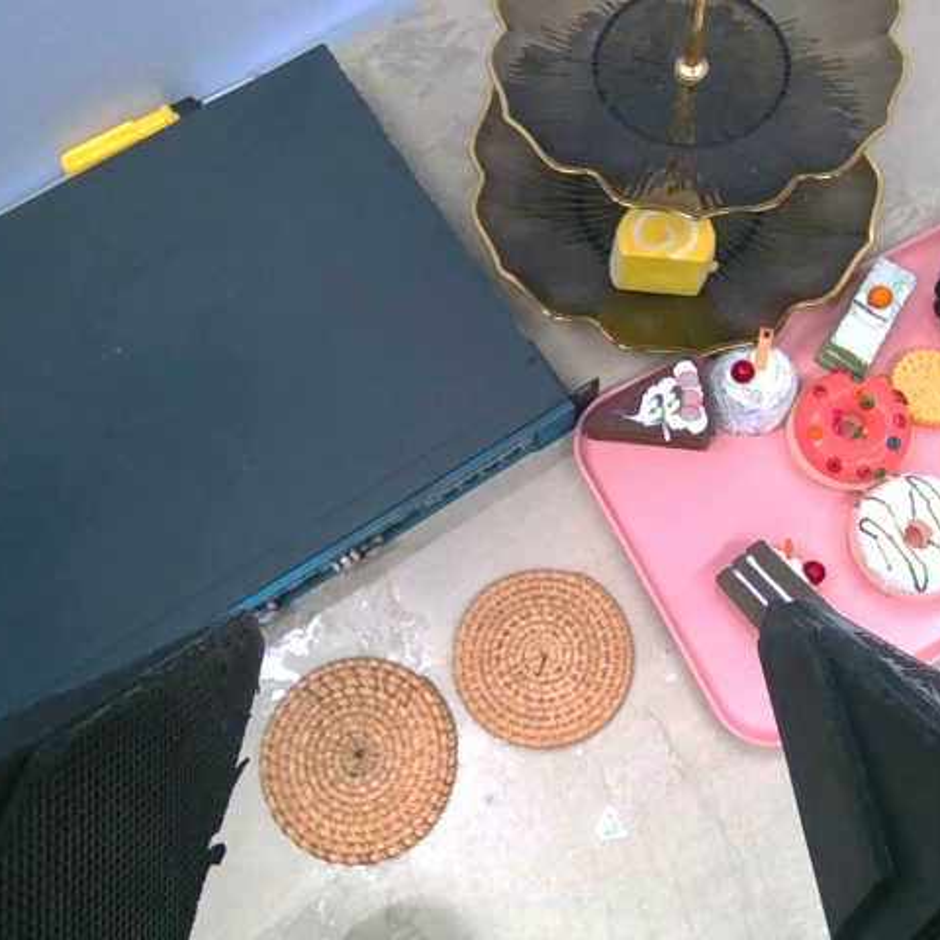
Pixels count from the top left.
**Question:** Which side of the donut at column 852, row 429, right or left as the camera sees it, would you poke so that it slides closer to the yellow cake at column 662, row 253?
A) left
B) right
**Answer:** B

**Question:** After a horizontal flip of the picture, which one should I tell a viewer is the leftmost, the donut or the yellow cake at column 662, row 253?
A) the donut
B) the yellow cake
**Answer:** A

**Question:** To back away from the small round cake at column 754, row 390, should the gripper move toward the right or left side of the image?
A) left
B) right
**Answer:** A

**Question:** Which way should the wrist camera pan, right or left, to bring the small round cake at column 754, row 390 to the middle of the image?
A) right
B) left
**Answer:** A

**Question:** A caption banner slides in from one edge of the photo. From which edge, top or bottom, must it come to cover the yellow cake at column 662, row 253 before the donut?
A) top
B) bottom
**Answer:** A

